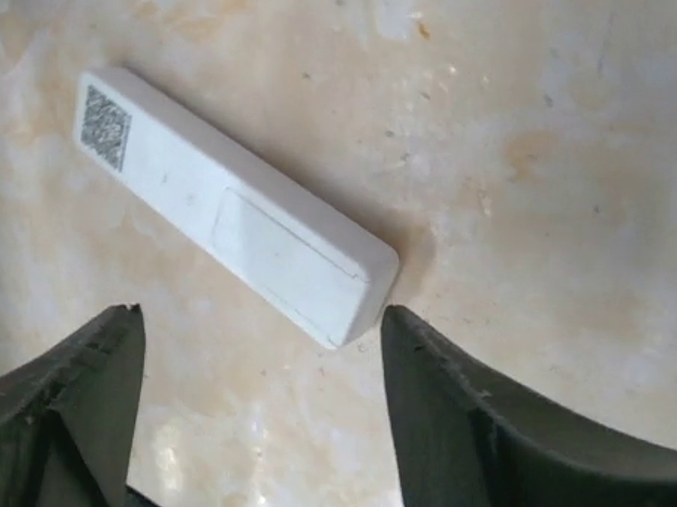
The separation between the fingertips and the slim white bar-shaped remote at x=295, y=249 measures 6.1 cm.
